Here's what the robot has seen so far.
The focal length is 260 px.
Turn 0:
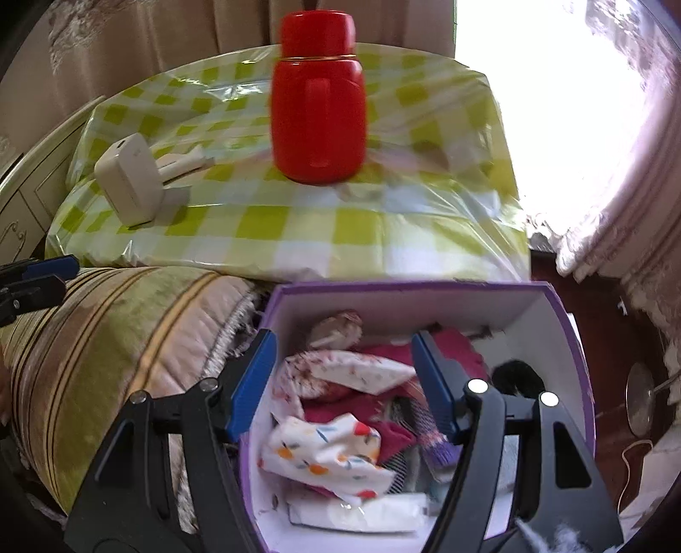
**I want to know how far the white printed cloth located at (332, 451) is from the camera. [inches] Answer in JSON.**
{"estimate_in": 6.5}

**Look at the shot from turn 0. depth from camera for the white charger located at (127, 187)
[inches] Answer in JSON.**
{"estimate_in": 9.4}

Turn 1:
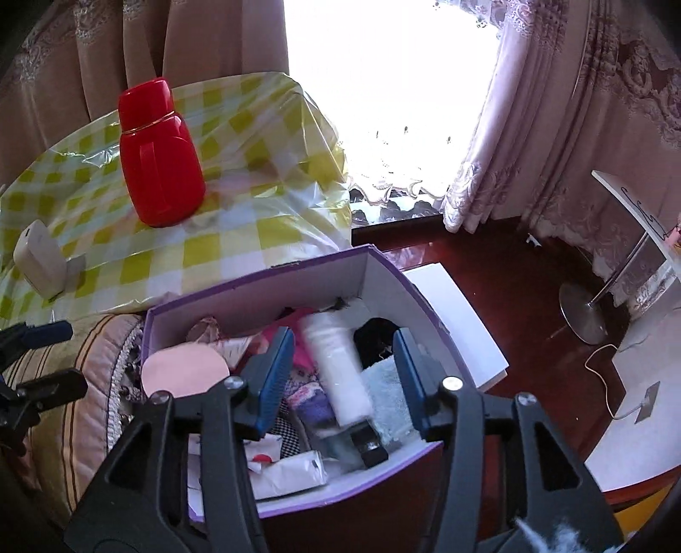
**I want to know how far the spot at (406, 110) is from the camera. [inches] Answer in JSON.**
{"estimate_in": 35.7}

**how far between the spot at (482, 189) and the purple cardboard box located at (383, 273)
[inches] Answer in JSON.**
{"estimate_in": 37.6}

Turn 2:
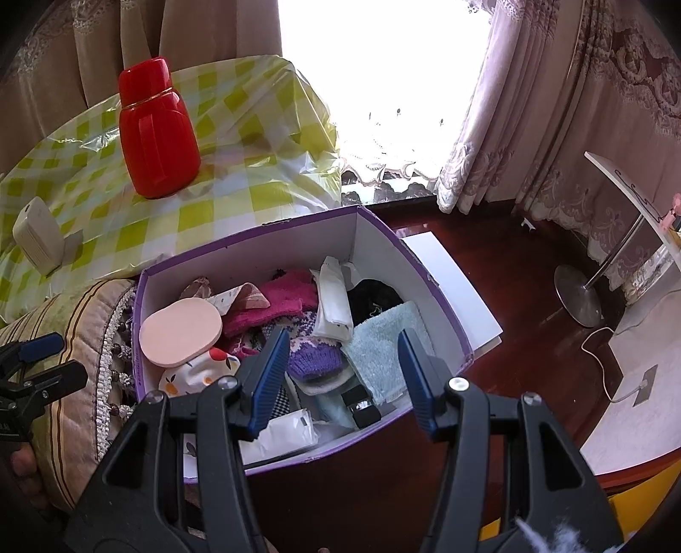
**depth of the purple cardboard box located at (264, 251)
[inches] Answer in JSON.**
{"estimate_in": 13.0}

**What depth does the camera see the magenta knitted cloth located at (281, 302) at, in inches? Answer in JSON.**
{"estimate_in": 11.4}

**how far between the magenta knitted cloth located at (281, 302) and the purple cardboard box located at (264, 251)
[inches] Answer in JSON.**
{"estimate_in": 3.1}

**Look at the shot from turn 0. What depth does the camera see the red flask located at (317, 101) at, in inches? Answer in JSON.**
{"estimate_in": 9.5}

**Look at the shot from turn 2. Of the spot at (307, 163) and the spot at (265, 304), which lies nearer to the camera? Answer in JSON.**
{"estimate": "spot at (265, 304)"}

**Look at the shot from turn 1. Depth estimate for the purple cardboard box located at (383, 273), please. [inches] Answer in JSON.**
{"estimate_in": 13.3}

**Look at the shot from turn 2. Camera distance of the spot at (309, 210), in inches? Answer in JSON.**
{"estimate_in": 13.7}

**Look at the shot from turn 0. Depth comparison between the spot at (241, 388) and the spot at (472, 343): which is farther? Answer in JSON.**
{"estimate": "spot at (472, 343)"}

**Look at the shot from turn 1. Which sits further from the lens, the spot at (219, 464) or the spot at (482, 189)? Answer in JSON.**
{"estimate": "spot at (482, 189)"}

